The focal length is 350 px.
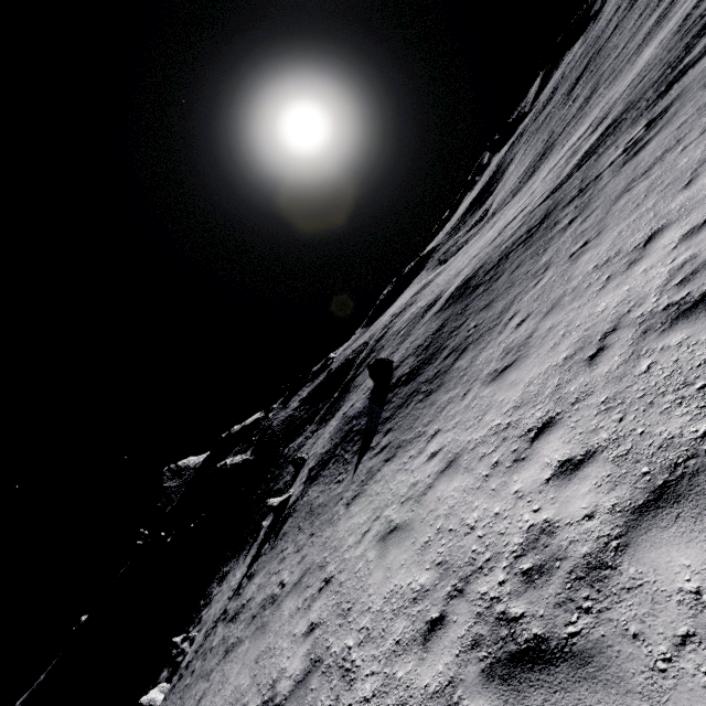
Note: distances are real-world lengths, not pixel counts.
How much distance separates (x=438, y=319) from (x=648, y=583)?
16255 mm

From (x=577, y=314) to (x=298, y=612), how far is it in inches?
336

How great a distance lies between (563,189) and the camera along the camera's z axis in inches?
600

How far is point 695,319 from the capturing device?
12.6 ft

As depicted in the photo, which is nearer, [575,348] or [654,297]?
[654,297]

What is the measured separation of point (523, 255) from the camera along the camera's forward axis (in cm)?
1334

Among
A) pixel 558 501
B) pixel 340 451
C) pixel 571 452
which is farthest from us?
pixel 340 451

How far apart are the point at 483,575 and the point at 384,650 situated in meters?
1.69

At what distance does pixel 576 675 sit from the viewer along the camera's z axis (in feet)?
7.79

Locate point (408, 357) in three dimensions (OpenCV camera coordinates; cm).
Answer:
(283, 25, 1795)

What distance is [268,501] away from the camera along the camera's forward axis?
69.4 feet

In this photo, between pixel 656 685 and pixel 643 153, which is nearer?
pixel 656 685

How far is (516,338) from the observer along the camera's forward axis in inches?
336

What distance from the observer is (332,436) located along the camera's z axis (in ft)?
70.8

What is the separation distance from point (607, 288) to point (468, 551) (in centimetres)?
506

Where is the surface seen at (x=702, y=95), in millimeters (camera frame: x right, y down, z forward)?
(8647, -6379, 8742)

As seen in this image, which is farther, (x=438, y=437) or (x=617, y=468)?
(x=438, y=437)

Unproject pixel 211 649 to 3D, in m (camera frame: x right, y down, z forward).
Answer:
(-5.04, 10.53, 12.55)

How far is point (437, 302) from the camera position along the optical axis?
22.0m

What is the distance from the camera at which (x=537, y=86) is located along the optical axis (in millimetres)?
76562

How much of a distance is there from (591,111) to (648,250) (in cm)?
2445

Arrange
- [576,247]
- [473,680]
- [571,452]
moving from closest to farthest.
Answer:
[473,680] < [571,452] < [576,247]

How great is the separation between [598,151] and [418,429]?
14196 millimetres
